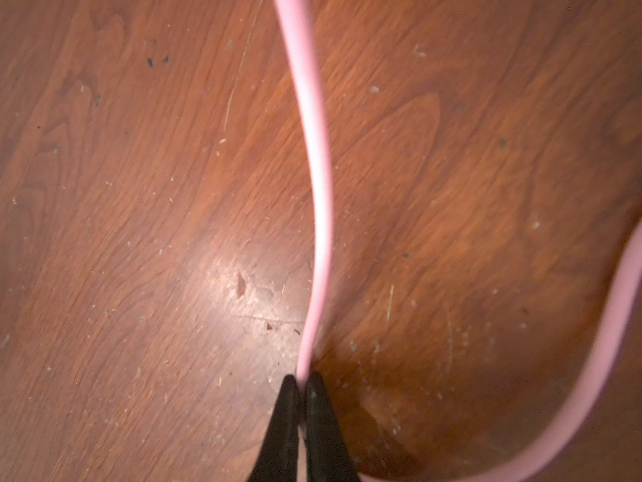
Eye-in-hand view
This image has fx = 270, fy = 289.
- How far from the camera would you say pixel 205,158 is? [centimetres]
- 10.5 centimetres
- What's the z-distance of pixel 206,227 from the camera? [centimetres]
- 10.7 centimetres
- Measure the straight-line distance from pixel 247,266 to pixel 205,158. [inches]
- 1.8 inches
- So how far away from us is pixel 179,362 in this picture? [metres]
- 0.113 metres
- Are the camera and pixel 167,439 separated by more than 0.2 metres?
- nope
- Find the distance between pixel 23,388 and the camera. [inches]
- 5.6 inches
